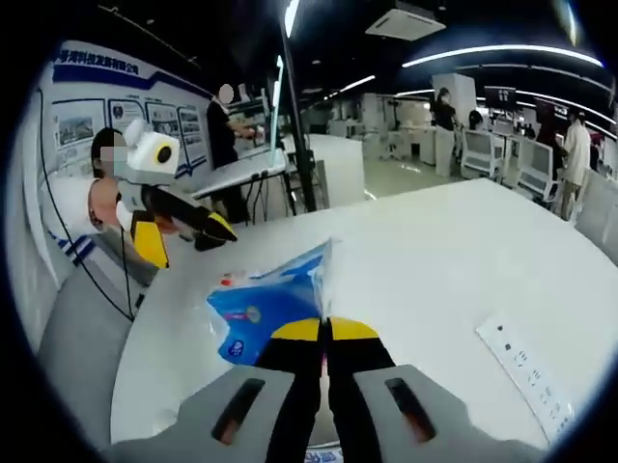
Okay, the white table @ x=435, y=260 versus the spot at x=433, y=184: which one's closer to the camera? the white table @ x=435, y=260
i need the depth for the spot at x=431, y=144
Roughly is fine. around 3.2 m
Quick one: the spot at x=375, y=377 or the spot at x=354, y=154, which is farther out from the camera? the spot at x=354, y=154
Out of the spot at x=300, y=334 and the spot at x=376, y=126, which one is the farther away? the spot at x=376, y=126
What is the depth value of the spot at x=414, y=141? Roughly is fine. around 3.8 m
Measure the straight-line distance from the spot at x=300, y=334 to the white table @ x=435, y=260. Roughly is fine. around 0.3 m
